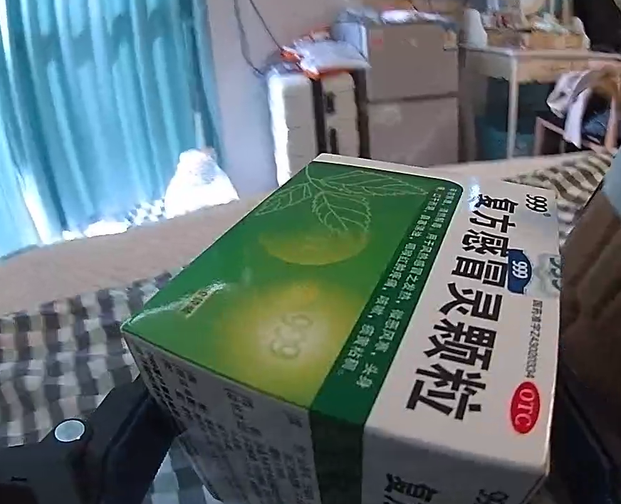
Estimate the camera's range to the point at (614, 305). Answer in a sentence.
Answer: The camera is 11cm from the point at (614, 305).
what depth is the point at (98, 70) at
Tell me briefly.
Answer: About 161cm from the camera.
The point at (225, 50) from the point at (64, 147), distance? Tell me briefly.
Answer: About 84cm, straight-line.
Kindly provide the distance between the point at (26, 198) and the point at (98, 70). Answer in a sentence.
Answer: My estimate is 65cm.
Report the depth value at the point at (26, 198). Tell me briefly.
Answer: Somewhere near 167cm.
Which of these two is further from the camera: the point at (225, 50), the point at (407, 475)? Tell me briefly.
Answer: Probably the point at (225, 50).
